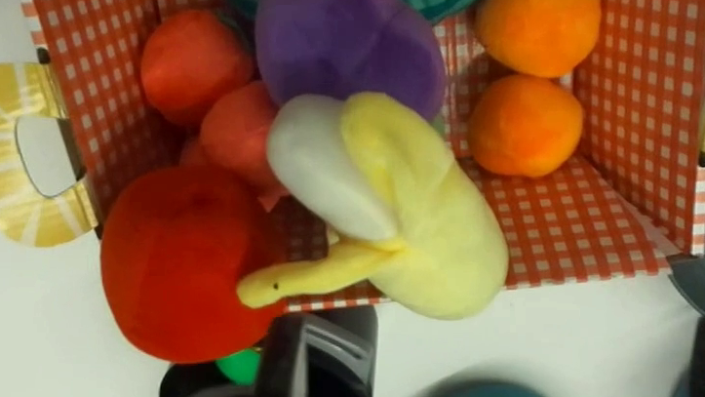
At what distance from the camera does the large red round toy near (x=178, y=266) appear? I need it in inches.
I'd estimate 10.4 in.
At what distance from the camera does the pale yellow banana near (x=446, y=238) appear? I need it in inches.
I'd estimate 10.2 in.
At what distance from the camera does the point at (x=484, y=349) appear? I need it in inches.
I'd estimate 18.0 in.
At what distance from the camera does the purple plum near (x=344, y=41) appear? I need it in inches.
I'd estimate 10.4 in.
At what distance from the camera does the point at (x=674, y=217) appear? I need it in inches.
I'd estimate 12.9 in.
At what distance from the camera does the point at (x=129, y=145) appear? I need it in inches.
I'd estimate 13.0 in.
